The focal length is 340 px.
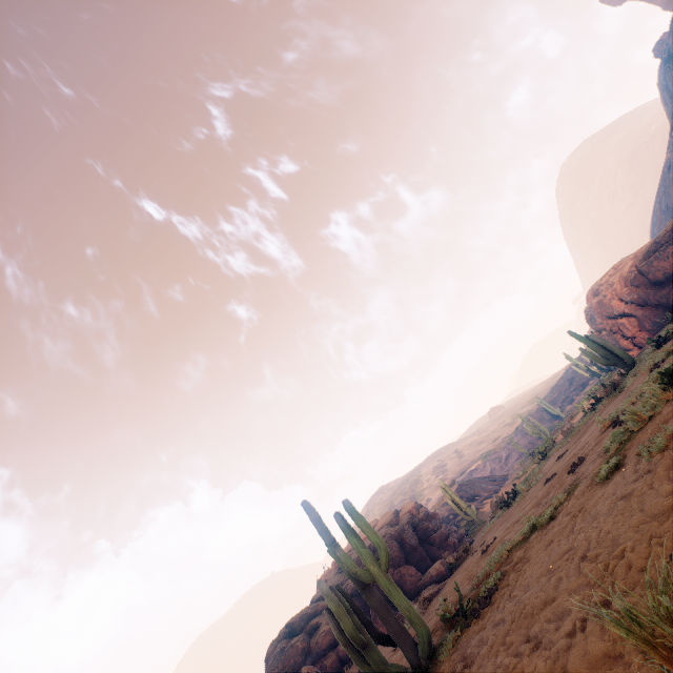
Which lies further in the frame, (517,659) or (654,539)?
(517,659)

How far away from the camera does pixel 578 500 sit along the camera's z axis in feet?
20.4

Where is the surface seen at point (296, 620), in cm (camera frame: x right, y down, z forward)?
(-218, 1528, 1808)

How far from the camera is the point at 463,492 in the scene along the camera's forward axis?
32625 millimetres

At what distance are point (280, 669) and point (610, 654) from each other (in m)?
20.2

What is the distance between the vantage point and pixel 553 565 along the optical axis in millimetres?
4637

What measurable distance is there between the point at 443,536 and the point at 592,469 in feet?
43.8

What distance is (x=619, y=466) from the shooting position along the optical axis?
561 cm

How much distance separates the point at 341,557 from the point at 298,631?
15.1m

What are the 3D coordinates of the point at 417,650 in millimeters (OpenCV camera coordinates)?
(1566, 6030, 6465)

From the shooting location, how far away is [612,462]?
5.74 meters

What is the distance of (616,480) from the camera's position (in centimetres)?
518

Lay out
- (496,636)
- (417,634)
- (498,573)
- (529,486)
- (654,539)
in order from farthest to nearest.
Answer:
(529,486), (498,573), (417,634), (496,636), (654,539)

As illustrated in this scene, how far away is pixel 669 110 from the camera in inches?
2464

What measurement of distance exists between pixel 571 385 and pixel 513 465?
18746 millimetres

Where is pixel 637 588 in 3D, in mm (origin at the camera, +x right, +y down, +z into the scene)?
(2338, 1954, 2611)

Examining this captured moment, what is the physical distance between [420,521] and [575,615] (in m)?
18.1

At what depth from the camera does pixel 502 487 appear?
103 ft

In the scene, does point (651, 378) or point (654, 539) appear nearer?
point (654, 539)

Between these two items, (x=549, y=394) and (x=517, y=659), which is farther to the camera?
(x=549, y=394)

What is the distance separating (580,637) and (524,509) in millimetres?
9316

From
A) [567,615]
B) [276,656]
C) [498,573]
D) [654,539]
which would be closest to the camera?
[654,539]

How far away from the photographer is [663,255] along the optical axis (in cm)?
1970
